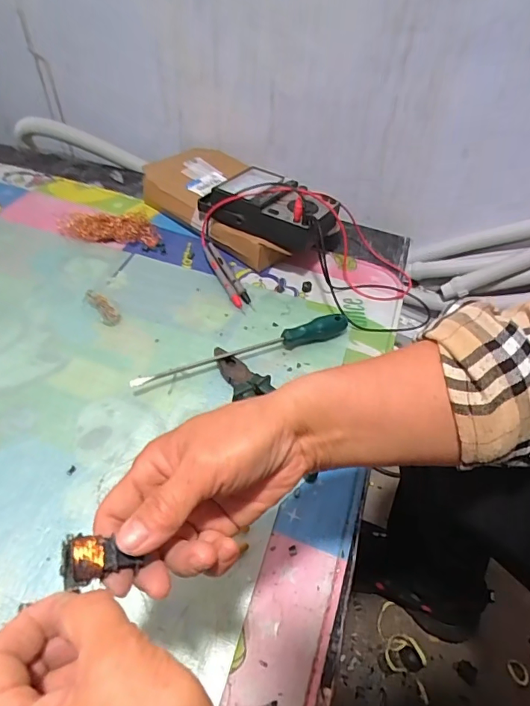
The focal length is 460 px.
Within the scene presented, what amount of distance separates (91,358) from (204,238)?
26.3cm

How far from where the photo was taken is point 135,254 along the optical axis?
704mm

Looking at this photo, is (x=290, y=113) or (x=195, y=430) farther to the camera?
(x=290, y=113)

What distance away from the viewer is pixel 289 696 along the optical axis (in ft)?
1.199

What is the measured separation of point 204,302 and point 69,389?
0.211 m

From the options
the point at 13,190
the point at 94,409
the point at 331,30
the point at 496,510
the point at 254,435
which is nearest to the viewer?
the point at 254,435

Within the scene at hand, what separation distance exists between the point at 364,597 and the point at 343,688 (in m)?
0.120

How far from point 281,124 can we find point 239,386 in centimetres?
54.0

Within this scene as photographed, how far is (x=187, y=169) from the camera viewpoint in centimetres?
80.6

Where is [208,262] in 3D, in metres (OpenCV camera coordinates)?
(-0.085, -0.136, 0.698)

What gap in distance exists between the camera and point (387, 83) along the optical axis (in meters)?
0.762

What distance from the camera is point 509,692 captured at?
2.026ft

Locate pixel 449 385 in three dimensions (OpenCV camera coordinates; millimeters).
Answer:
(116, 20, 292)

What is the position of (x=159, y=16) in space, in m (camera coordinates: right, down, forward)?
(-0.169, -0.539, 0.743)

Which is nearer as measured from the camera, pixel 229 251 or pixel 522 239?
pixel 229 251

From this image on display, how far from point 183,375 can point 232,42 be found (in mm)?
537

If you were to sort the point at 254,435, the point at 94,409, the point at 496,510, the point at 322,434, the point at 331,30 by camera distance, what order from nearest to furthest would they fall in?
the point at 254,435
the point at 322,434
the point at 496,510
the point at 94,409
the point at 331,30

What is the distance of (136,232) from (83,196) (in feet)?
0.585

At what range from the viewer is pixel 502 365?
288 millimetres

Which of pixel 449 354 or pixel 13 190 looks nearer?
pixel 449 354

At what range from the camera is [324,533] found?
1.470ft

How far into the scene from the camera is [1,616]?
0.389m

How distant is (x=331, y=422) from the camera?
279 millimetres
